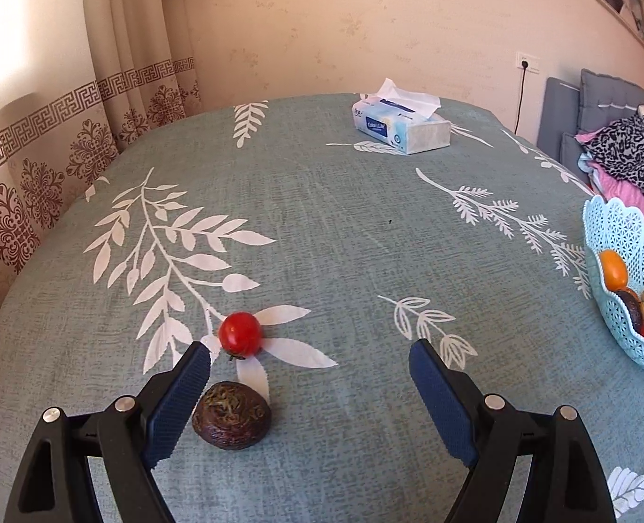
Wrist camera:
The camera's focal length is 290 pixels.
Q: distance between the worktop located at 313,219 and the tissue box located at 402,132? Best guess: 0.184m.
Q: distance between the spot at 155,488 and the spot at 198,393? Best guess: 0.054m.
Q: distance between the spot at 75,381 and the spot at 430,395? Best guess: 0.226m.
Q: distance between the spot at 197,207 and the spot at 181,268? Best guess: 0.089m.
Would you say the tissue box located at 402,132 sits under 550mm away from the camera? yes
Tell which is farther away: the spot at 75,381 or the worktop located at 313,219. The worktop located at 313,219 sits farther back.
